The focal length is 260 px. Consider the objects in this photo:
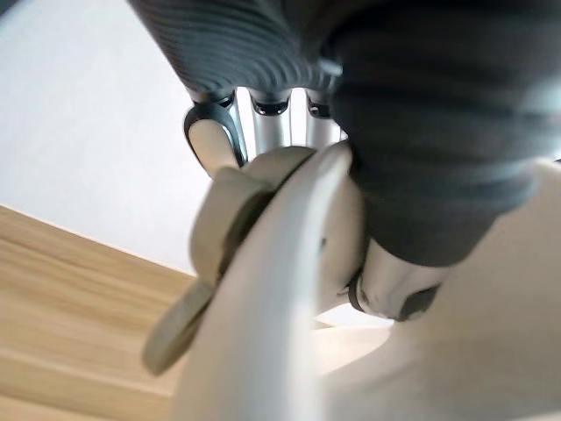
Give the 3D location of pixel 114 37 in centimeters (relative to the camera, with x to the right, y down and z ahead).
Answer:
(-10.9, -11.3, 16.6)

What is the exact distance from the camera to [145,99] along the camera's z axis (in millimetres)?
165

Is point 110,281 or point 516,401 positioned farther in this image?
point 110,281

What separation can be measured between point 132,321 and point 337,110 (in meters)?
0.10

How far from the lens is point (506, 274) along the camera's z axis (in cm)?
6.4

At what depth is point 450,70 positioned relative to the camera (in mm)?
43

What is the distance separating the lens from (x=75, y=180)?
0.14 metres

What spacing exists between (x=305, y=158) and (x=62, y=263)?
0.09 meters

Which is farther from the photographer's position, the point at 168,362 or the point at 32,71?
the point at 32,71

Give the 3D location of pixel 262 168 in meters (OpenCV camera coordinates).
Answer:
(-0.007, -0.013, 0.070)

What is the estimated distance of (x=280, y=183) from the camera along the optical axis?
0.06m

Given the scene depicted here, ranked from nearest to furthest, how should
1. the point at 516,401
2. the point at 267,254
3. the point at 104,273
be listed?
the point at 267,254 → the point at 516,401 → the point at 104,273

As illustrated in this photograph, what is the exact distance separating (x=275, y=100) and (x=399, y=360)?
9.6 centimetres

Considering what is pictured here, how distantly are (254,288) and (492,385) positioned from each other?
2.86 inches

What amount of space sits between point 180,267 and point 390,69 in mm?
137

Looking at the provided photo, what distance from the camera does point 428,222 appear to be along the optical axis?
6.1 centimetres

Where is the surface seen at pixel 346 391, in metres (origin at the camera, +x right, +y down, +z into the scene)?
(0.022, 0.065, 0.098)

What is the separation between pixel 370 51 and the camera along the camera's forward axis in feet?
0.16

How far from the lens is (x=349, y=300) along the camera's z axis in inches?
3.42

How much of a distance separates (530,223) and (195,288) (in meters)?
0.08

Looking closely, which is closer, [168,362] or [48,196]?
[168,362]

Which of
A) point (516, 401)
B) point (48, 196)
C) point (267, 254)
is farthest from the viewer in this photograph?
point (48, 196)

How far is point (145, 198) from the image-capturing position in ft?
0.49
